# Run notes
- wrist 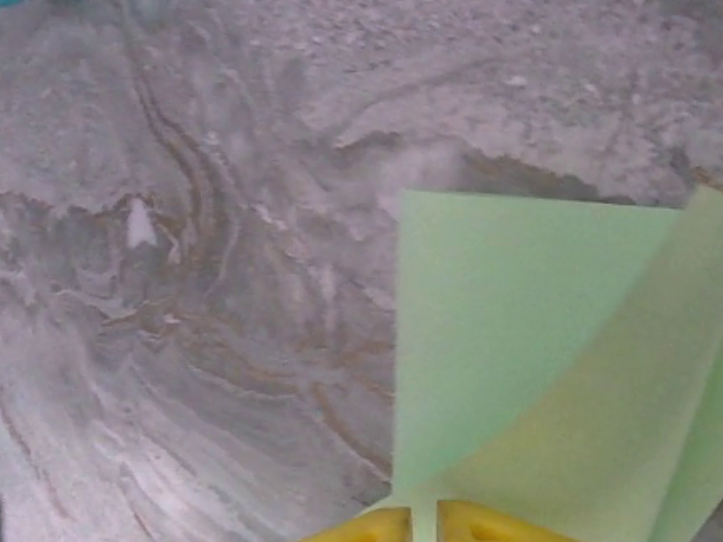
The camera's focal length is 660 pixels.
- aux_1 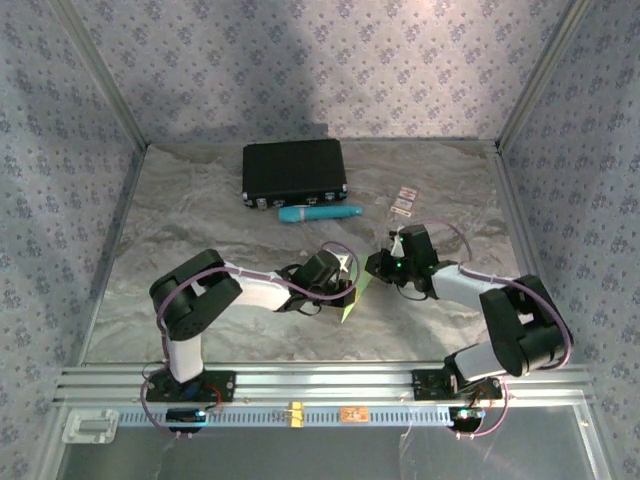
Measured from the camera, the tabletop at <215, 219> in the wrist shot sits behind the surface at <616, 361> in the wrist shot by 9.9 cm.
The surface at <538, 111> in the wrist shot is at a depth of 11.5 cm.
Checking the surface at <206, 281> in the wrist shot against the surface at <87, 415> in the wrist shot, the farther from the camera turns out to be the surface at <87, 415> in the wrist shot.
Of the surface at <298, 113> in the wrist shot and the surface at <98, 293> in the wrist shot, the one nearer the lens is the surface at <298, 113> in the wrist shot.
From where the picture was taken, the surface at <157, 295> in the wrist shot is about 23.2 cm away.
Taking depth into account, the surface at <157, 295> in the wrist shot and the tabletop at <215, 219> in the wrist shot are 4.8 cm apart.
